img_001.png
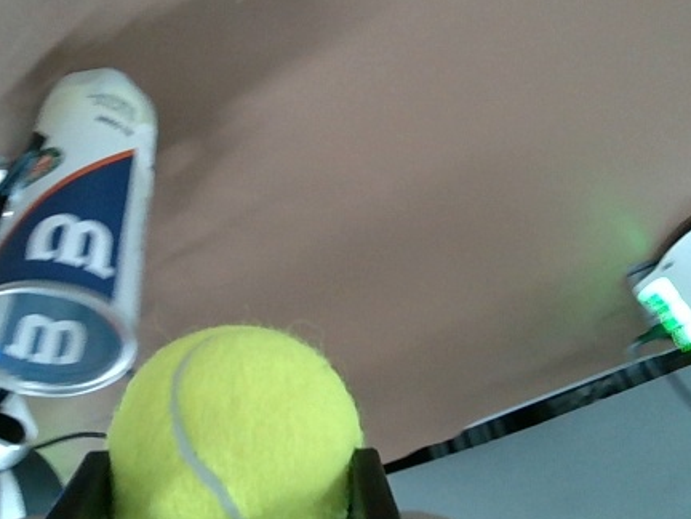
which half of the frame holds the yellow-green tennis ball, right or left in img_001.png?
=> left
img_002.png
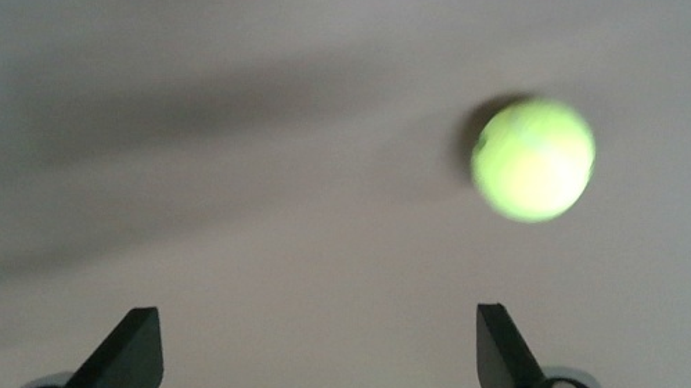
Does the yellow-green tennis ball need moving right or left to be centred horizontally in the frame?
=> left
